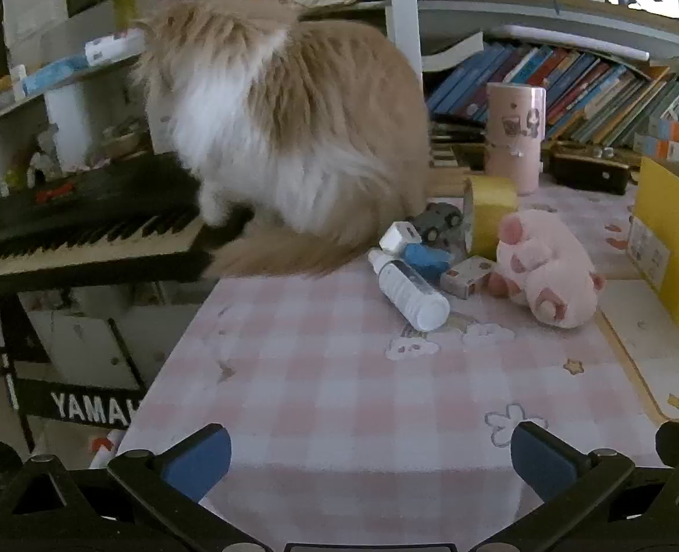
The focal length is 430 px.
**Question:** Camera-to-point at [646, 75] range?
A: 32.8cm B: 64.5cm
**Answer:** B: 64.5cm

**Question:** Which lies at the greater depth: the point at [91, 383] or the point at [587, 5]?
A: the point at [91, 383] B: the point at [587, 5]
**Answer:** A: the point at [91, 383]

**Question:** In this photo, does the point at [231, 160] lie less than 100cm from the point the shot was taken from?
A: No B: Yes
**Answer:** B: Yes

